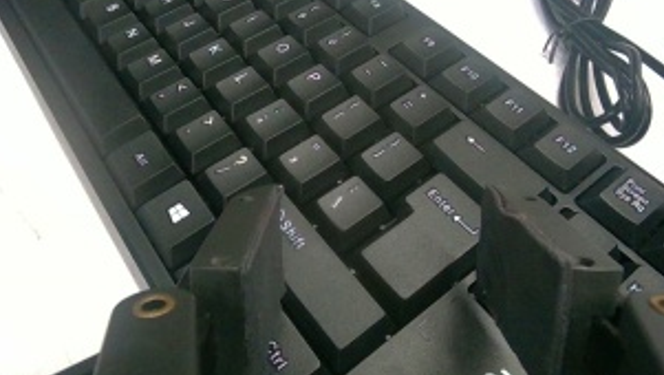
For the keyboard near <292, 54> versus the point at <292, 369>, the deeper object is the keyboard near <292, 54>.
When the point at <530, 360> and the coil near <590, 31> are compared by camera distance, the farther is the coil near <590, 31>.
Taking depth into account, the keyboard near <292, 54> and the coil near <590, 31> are 0.112 m apart.
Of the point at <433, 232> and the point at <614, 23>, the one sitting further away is the point at <614, 23>.
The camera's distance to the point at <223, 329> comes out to 0.073 m.
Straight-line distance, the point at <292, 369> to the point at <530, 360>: 0.052 m.
